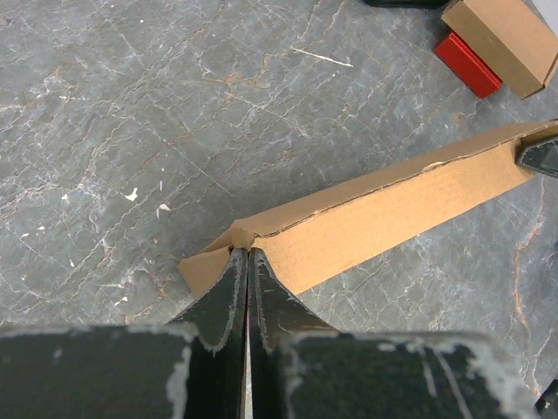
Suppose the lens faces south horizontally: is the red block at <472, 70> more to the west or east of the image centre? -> west
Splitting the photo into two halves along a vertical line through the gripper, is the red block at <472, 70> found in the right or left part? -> right
